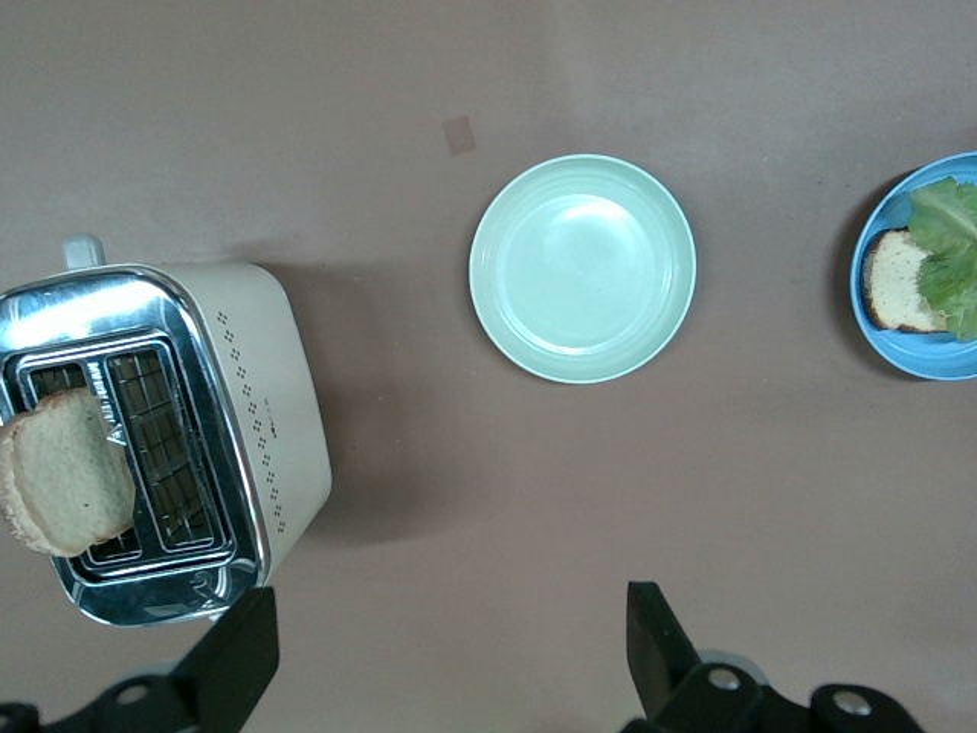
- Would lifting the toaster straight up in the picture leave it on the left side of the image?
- Yes.
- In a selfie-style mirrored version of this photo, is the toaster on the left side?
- No.
